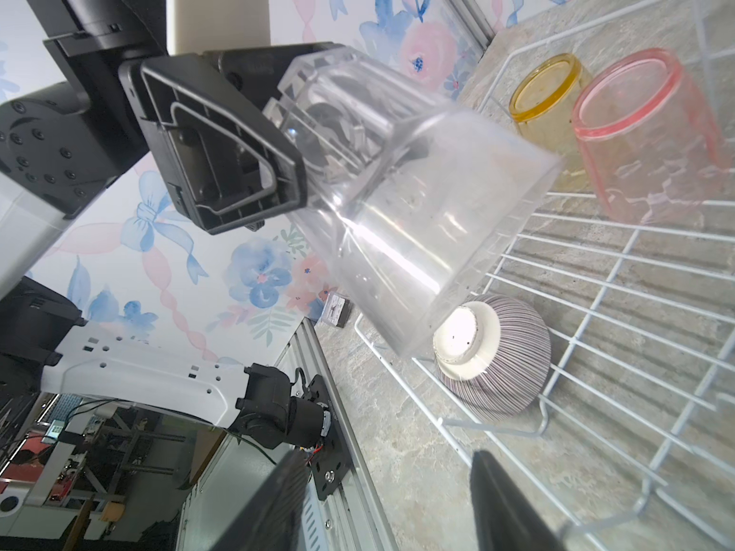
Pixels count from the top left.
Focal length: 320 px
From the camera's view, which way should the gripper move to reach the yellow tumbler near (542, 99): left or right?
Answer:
Right.
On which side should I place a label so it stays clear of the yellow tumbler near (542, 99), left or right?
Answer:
Left.
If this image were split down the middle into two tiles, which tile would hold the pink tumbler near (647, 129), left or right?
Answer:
Right.
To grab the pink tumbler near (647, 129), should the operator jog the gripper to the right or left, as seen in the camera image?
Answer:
Right.
